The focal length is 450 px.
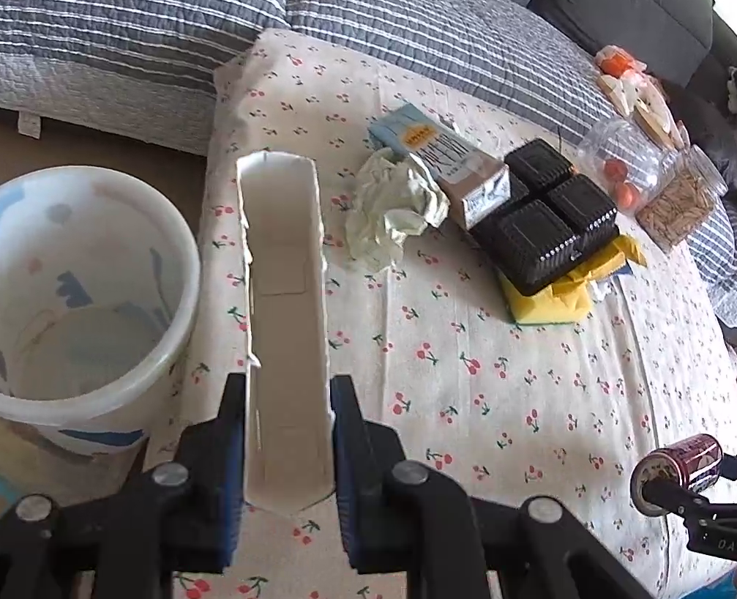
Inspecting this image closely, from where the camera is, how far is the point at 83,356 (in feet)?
1.200

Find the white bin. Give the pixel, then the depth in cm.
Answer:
(61, 307), 35.9 cm

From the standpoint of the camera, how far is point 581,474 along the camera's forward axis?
0.970 feet

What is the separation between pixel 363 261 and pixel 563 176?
185mm

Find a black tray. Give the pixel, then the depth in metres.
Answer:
[547, 218], 0.314 metres

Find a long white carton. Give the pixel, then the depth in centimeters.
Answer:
[285,320], 12.0 centimeters

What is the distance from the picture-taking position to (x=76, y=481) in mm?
308

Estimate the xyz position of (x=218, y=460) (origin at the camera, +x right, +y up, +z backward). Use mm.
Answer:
(-28, -32, -80)

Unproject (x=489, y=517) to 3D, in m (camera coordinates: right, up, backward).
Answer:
(0.024, -0.040, -0.075)

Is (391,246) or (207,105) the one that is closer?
(391,246)

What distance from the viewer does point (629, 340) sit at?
0.404m

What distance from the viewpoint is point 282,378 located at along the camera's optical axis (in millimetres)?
113

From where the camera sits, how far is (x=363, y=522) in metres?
0.073

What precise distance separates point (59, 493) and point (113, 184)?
26.9 cm

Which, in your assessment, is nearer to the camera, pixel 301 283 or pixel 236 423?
pixel 236 423

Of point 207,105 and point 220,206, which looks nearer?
point 220,206

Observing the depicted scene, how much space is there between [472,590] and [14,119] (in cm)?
91.3

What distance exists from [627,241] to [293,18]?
441 millimetres

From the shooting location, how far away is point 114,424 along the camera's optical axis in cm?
25.2

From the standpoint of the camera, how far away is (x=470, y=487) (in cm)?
25.1
